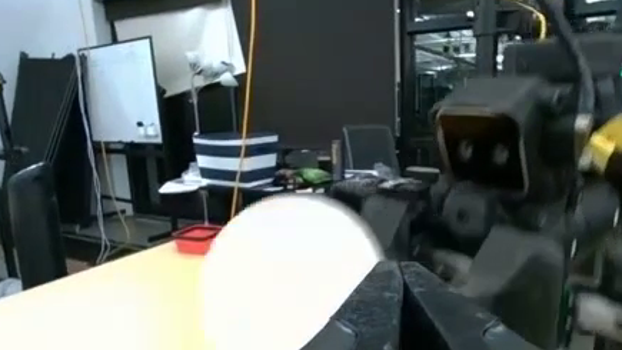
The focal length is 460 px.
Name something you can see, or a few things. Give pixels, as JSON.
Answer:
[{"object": "globe", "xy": [286, 277]}]

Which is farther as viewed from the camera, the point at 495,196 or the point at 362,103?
the point at 362,103

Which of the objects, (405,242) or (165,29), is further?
(165,29)

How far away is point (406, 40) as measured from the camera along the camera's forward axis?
317.7 cm

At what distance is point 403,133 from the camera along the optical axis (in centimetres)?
317.3

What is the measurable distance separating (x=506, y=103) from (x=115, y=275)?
1.11m

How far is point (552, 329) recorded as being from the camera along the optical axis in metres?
0.17

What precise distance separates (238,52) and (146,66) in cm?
64.9

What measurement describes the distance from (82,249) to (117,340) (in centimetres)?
293.9

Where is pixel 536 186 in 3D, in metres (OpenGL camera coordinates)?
(0.100, -0.005, -0.198)

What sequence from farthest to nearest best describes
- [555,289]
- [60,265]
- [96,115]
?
[96,115], [60,265], [555,289]

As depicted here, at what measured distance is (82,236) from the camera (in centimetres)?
339.8

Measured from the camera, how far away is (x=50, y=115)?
10.614 feet

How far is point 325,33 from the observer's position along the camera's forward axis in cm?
327.8

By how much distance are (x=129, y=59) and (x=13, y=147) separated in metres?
1.08

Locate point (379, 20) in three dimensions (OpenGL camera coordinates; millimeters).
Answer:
(464, 1031, -3137)

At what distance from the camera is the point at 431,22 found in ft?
10.28

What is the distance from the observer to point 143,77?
3407 millimetres
